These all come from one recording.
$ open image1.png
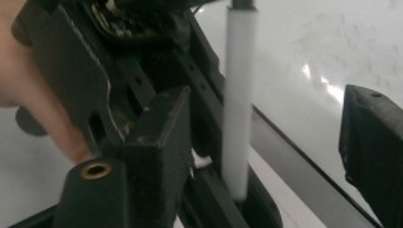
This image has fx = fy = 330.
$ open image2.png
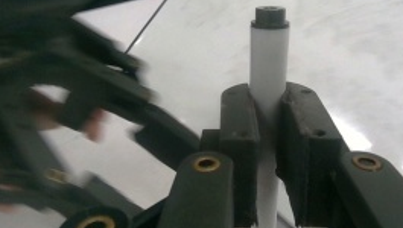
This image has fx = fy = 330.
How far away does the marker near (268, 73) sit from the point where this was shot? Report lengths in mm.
91 millimetres.

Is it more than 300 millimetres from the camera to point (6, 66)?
No.

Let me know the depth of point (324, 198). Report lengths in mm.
75 millimetres.

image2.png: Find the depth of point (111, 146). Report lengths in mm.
315 millimetres.

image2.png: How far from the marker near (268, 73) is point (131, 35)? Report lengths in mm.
327 millimetres.

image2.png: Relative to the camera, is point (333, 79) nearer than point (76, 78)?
No.

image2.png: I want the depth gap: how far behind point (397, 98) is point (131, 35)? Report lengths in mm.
181 millimetres.

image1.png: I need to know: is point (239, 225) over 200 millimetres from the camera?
No.

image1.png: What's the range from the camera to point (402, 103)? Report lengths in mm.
201 millimetres.

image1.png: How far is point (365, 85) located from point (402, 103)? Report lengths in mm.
27 millimetres.

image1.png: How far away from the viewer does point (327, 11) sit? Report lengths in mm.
253 millimetres.

